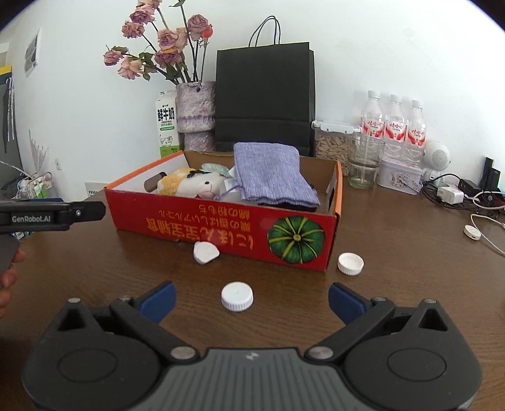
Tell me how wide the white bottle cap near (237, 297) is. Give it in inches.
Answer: About 1.2 inches
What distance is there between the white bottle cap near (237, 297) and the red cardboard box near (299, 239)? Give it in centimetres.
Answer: About 8.5 centimetres
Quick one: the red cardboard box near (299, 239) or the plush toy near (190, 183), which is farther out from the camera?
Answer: The plush toy
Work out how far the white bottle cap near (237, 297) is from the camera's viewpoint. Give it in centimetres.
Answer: About 21.1 centimetres
